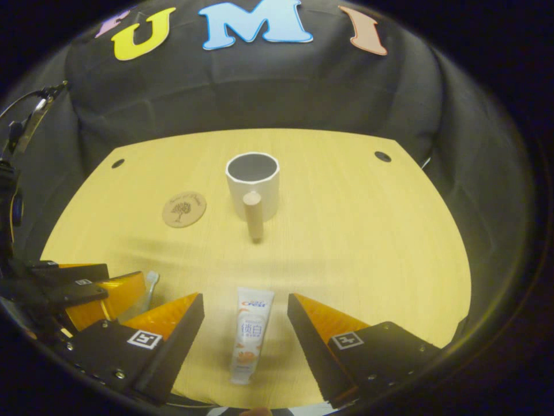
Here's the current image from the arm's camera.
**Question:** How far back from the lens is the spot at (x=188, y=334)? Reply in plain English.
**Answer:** Close to 0.082 m.

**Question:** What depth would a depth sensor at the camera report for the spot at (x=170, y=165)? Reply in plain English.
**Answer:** Looks like 0.424 m.

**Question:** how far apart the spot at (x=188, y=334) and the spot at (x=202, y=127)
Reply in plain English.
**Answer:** Roughly 0.703 m in a straight line.

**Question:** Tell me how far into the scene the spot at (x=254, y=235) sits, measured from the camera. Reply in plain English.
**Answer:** About 0.260 m from the camera.

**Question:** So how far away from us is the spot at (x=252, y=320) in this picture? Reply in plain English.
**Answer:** It's 0.167 m away.

